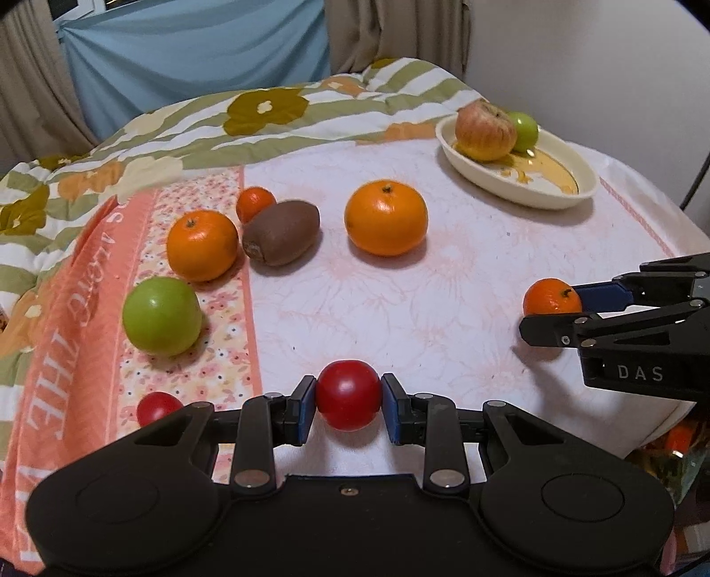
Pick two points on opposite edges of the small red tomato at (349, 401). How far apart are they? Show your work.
Real size ≈ 3.2 cm
Edge pixels: (349, 360), (349, 431)
Size in pixels = 431 - 360 = 71 px
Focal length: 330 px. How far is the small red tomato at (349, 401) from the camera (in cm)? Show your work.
Depth = focal length · real size / size in pixels = 330 · 3.2 / 71 = 14.9 cm
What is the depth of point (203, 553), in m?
0.039
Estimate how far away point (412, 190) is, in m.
0.230
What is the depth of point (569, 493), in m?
0.048
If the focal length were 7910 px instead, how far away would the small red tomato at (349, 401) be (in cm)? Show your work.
Depth = focal length · real size / size in pixels = 7910 · 3.2 / 71 = 356.5 cm
